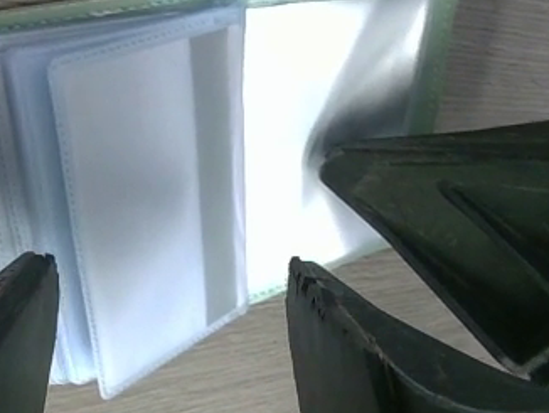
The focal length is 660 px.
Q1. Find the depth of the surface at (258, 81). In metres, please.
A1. About 0.187 m.

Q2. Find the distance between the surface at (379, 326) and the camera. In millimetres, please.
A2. About 102 mm.

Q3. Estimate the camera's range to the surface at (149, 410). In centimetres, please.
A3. About 21.7 cm.

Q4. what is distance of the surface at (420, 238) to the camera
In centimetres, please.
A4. About 20.0 cm.

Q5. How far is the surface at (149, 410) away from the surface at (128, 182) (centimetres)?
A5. About 9.4 cm.

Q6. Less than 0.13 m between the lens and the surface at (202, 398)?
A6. No.

